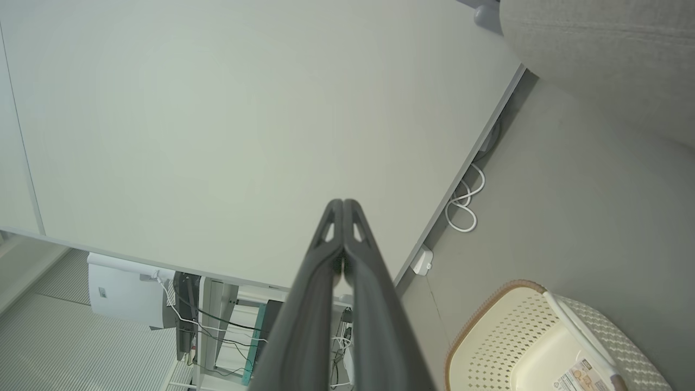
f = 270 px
Prompt: The point at (261, 317) and the point at (126, 143): which one is nearer to the camera?
Response: the point at (126, 143)

Prompt: The point at (589, 216) and the point at (185, 116): which one is nearer to the camera?
Response: the point at (589, 216)

Prompt: The point at (495, 166) and the point at (201, 97): which one is nearer to the camera?
Response: the point at (201, 97)

Prompt: From this vantage point, how far off is the point at (499, 183), in centimeters?
Response: 69cm

Prompt: Estimate how far the point at (589, 216) lies from the point at (495, 166) in the physical scene. Measure in centimeters.
Response: 29cm

